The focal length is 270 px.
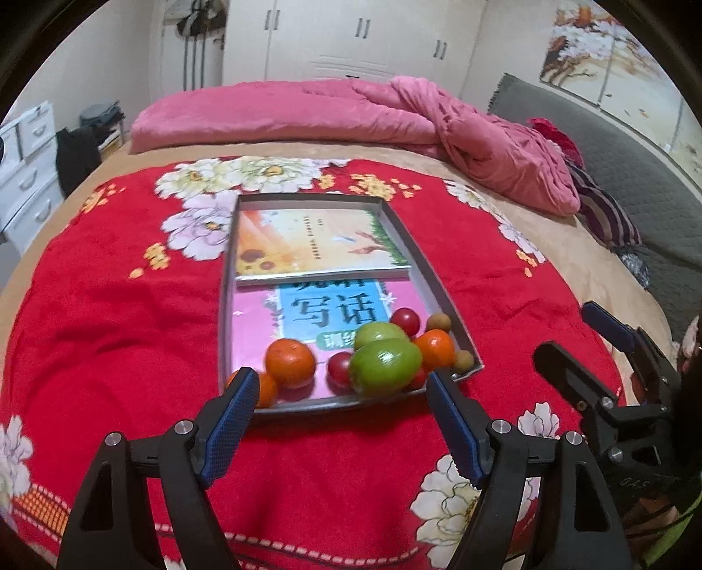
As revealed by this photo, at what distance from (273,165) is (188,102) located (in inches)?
17.67

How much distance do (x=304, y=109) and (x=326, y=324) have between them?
2.128 feet

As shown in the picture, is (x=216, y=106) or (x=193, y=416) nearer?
(x=193, y=416)

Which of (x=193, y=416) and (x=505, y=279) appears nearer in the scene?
(x=193, y=416)

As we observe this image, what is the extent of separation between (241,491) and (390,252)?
306mm

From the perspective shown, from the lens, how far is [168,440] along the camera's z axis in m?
0.063

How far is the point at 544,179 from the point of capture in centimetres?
58.6

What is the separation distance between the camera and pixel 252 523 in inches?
5.33

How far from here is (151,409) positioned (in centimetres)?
16.8

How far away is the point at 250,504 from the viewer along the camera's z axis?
0.476 feet

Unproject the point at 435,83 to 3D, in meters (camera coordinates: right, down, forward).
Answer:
(0.319, -0.775, 0.699)

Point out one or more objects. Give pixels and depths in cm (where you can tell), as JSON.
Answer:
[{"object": "sunflower-cover book", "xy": [311, 239], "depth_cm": 33.3}, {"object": "grey headboard", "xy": [637, 166]}, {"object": "pink quilt", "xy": [351, 115], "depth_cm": 62.9}, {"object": "grey metal tray", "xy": [435, 284], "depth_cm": 29.6}]

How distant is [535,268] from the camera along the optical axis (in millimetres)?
389

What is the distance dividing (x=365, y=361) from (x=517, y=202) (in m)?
0.758

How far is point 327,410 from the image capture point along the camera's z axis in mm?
183

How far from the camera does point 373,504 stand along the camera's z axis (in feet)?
0.537

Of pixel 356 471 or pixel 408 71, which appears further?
pixel 408 71

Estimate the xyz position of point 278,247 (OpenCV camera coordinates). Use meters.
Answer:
(-0.080, -0.062, 0.309)
